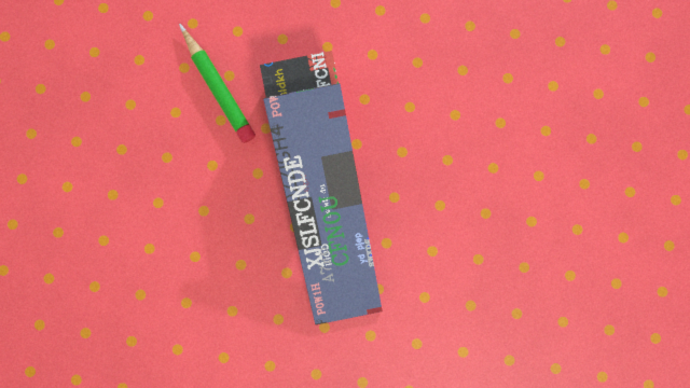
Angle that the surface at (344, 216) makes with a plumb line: 67°
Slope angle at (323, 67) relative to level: 0°
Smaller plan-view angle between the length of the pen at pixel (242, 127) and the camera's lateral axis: 59°
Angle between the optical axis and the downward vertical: 3°
